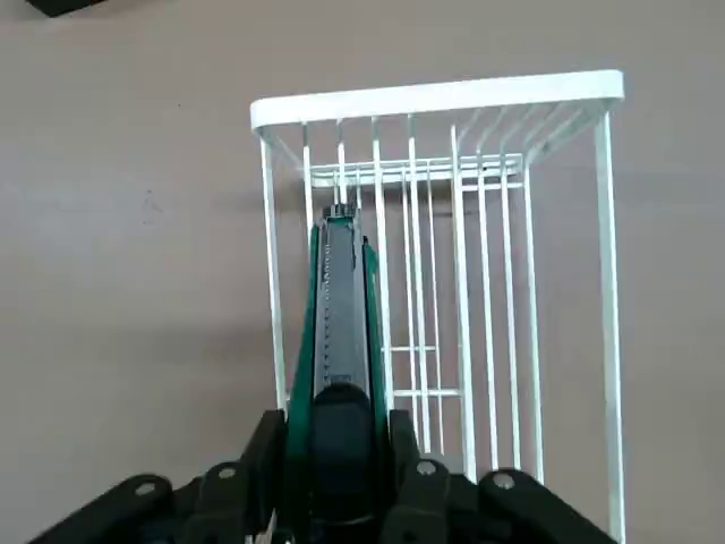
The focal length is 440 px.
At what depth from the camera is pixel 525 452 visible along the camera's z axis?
380 millimetres

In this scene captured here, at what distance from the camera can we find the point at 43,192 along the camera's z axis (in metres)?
0.40

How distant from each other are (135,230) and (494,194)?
0.32m

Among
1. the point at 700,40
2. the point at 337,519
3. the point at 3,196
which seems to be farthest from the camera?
the point at 3,196

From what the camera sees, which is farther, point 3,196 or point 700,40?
point 3,196

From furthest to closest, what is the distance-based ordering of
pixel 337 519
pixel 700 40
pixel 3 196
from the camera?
1. pixel 3 196
2. pixel 700 40
3. pixel 337 519

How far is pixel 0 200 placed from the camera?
0.40 m

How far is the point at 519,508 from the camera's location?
91mm

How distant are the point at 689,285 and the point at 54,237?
22.08 inches

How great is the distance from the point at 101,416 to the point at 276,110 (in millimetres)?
347

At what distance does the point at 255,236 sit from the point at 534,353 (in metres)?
0.26

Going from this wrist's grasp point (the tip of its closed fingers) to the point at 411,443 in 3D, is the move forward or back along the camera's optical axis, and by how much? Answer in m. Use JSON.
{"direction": "back", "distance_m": 0.033}

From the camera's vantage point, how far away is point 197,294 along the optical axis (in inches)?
15.42

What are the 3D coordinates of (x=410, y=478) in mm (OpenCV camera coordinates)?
(11, 48, 103)

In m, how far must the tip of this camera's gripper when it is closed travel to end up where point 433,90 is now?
0.15

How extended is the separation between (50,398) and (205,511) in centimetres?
41.0

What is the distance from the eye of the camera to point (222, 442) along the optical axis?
394mm

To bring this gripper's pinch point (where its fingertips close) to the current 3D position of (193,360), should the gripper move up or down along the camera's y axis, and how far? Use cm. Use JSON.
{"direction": "down", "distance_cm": 2.4}

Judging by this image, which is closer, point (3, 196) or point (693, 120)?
point (693, 120)

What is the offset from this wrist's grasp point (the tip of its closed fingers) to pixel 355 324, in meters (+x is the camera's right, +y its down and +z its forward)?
(0.005, -0.037, 0.001)

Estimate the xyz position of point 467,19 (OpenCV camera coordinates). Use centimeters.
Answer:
(8.9, -21.8, 37.4)

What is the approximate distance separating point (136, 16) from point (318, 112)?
0.992 ft

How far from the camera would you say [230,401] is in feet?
1.29

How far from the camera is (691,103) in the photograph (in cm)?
36.5

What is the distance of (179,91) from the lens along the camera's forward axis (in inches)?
15.31

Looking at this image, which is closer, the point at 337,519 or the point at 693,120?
the point at 337,519

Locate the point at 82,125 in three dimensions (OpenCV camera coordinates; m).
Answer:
(-0.256, -0.135, 0.394)
